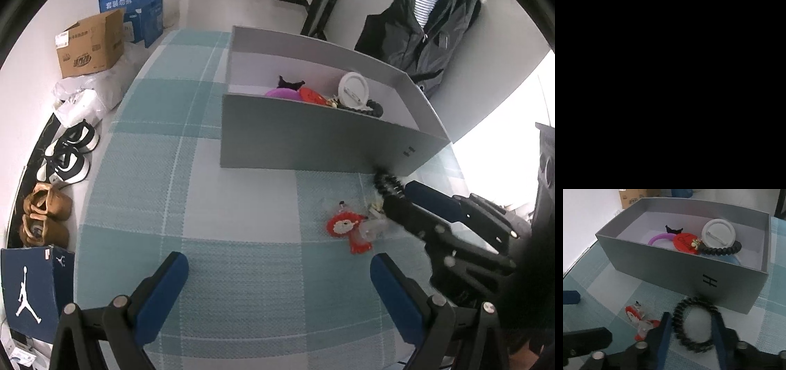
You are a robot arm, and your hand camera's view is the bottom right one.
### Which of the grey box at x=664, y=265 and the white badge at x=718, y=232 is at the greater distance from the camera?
The white badge.

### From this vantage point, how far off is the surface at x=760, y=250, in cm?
Around 15.9 cm.

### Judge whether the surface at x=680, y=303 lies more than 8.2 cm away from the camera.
Yes.

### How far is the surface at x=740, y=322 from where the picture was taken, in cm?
Around 12.6 cm.

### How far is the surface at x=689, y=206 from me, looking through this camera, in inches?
Around 6.9 in.

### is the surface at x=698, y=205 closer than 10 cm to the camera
No.

